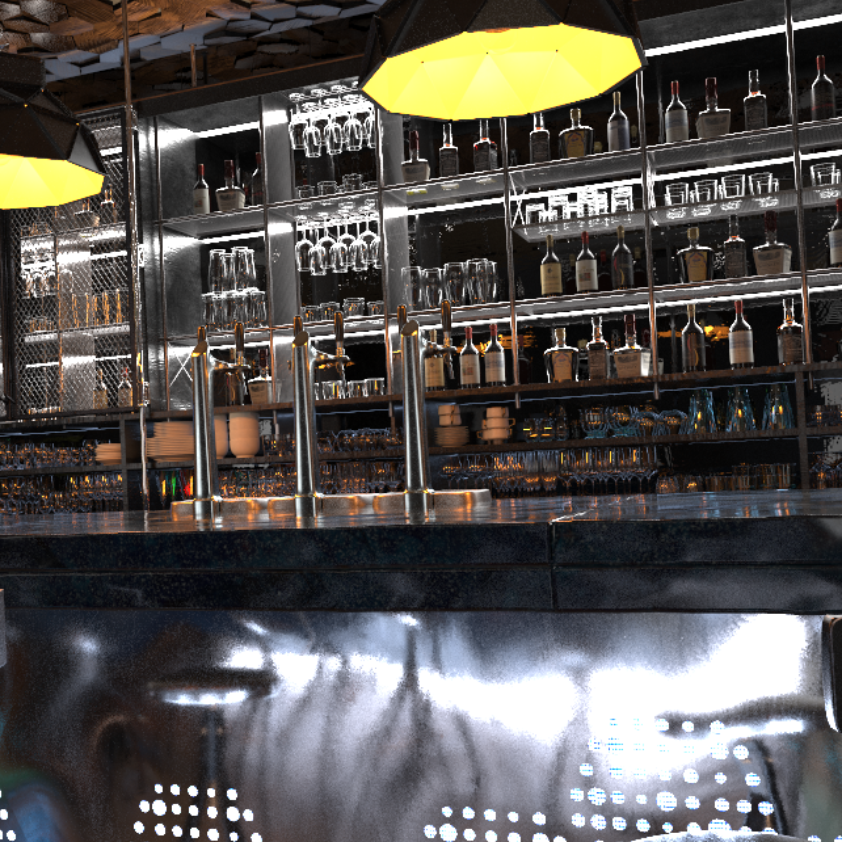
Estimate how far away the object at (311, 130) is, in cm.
558.7
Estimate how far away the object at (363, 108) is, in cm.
530.8
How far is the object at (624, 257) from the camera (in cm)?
492.1
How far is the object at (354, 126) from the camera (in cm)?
550.1
